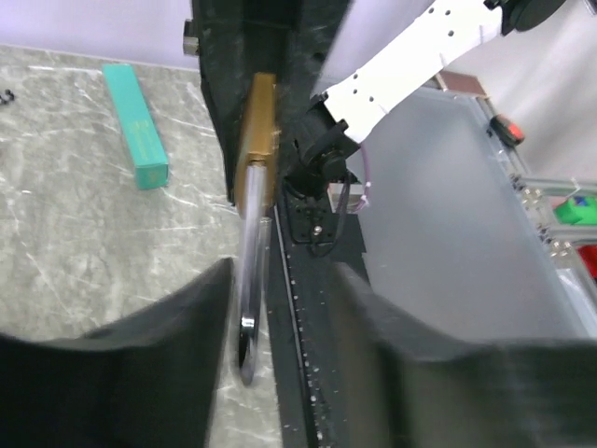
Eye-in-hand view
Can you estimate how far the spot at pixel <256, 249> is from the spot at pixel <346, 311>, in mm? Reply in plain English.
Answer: Going straight from the spot at pixel <346, 311> to the spot at pixel <256, 249> covers 46 mm.
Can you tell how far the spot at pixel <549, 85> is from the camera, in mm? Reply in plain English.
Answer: In this image, the depth of the spot at pixel <549, 85> is roughly 1031 mm.
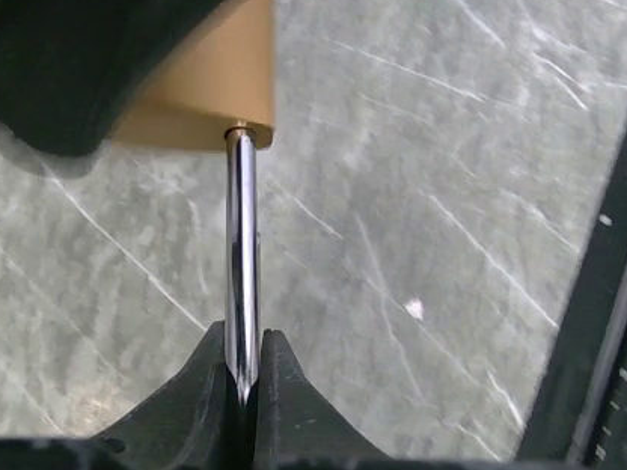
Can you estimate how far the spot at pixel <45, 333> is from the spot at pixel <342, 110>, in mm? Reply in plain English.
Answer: Going straight from the spot at pixel <342, 110> to the spot at pixel <45, 333> covers 178 mm.
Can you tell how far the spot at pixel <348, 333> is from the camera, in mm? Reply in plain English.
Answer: In this image, the depth of the spot at pixel <348, 333> is roughly 282 mm.
